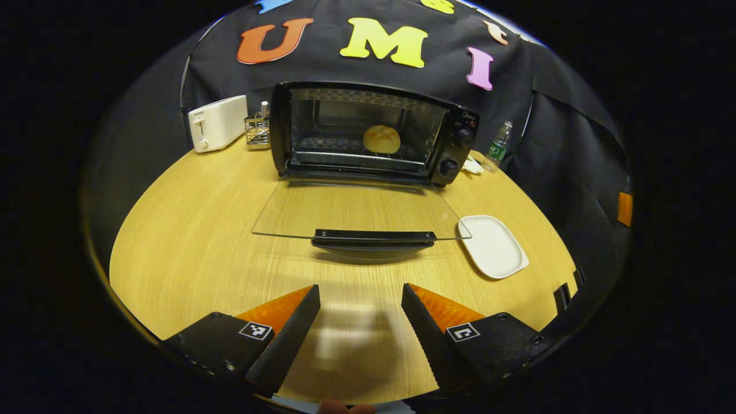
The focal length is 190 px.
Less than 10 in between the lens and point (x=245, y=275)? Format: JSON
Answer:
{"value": true}
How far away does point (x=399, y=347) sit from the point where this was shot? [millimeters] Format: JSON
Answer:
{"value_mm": 124}
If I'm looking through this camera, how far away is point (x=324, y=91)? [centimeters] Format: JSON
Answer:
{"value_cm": 18.9}
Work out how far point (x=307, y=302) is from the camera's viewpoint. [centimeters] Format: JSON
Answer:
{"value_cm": 11.1}
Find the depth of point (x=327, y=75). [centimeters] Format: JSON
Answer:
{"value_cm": 45.9}
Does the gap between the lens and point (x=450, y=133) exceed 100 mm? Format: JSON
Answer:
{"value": true}
